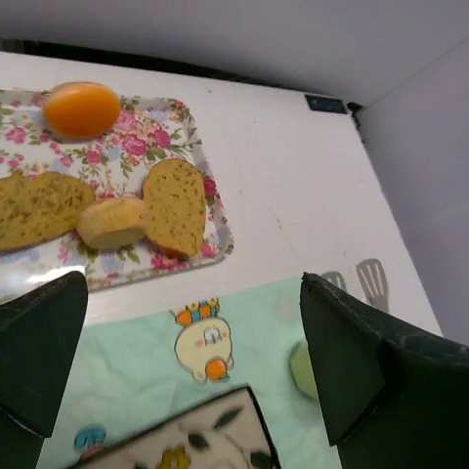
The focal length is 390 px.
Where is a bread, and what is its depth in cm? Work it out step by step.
Position in the image: (21, 212)
Opposite edges: (25, 177), (41, 241)
Span in the image = sqrt((41 - 25)^2 + (241 - 177)^2) = 66 px
Physical span ≈ 5.9 cm
Depth = focal length * physical span / span in the image = 390 * 5.9 / 66 = 34.9 cm
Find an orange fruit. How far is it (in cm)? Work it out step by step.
Position in the image: (81, 109)
Opposite edges: (42, 110), (119, 110)
Span in the image = 119 - 42 = 77 px
Physical span ≈ 7.7 cm
Depth = focal length * physical span / span in the image = 390 * 7.7 / 77 = 39.0 cm
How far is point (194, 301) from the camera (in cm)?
41.8
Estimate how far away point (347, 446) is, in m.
0.099
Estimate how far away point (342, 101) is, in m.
0.727
